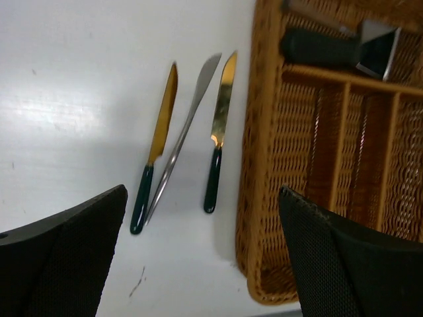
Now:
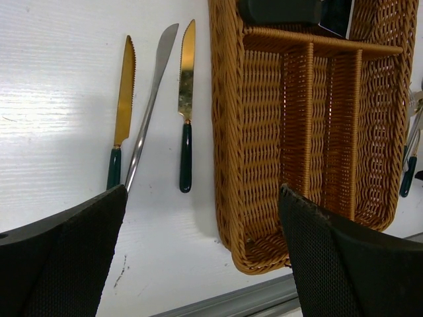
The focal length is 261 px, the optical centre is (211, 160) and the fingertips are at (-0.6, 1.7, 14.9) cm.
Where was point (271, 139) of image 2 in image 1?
[298, 171]
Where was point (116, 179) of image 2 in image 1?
[146, 194]
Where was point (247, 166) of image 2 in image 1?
[271, 194]
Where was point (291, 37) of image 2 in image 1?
[329, 76]
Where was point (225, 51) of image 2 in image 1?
[263, 84]
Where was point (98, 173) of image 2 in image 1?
[130, 183]
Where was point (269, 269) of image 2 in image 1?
[283, 302]
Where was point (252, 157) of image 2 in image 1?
[277, 186]
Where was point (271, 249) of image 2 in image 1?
[287, 281]
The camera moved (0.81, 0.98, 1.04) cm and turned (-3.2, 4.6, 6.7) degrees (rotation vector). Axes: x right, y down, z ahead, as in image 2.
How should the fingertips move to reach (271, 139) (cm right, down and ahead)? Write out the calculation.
In image 1: (298, 171)
Lens distortion: small
With the camera's turn undone = (298, 171) rotated by (3.2, -4.6, -6.7) degrees = (275, 148)
Shift in y = 148 - 139 = 9 px, too small to triangulate
Depth by eye ~ 34.5 cm
Right of the camera = (x - centre x) * depth / focal length = (271 - 211) * 34.5 / 261 = 7.9 cm
Down from the camera = (y - centre y) * depth / focal length = (139 - 160) * 34.5 / 261 = -2.8 cm
From the fingertips = (right, down, depth) - fingertips = (7.9, -2.8, 34.5) - (-0.6, 1.7, 14.9) = (8.5, -4.5, 19.6) cm
Between the fingers? no
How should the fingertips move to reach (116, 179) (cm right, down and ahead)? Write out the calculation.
In image 1: (146, 194)
Lens distortion: small
With the camera's turn undone = (146, 194) rotated by (3.2, -4.6, -6.7) degrees = (127, 189)
Shift in x = 127 - 116 = 11 px
Pixels from centre = 127 - 211 = -84 px
Depth = (focal length * move right - pixels from centre * move ahead) / shift = (261 * 0.81 - (-84) * 1.04) / 11 = (211.41 - (-87.36)) / 11 = 298.77 / 11 = 27.2 cm
Right of the camera = (x - centre x) * depth / focal length = (116 - 211) * 27.2 / 261 = -9.9 cm
Down from the camera = (y - centre y) * depth / focal length = (179 - 160) * 27.2 / 261 = 2.0 cm
From the fingertips = (right, down, depth) - fingertips = (-9.9, 2.0, 27.2) - (-0.6, 1.7, 14.9) = (-9.3, 0.3, 12.3) cm
Between the fingers? no
